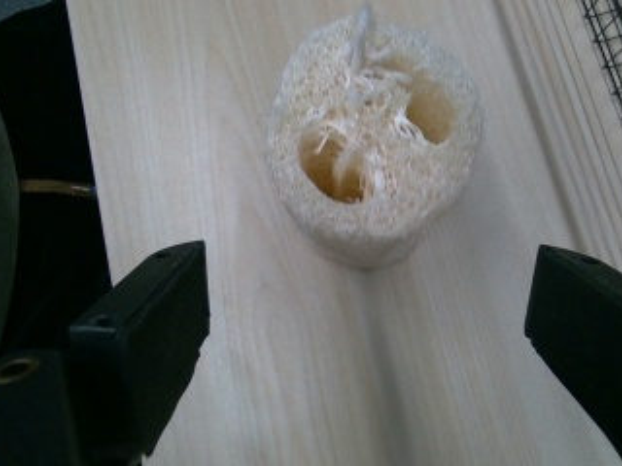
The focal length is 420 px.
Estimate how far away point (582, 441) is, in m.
0.173
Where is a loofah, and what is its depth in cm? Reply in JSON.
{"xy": [376, 119], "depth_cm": 11.7}
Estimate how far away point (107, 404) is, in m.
0.064
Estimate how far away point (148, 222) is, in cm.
20.0
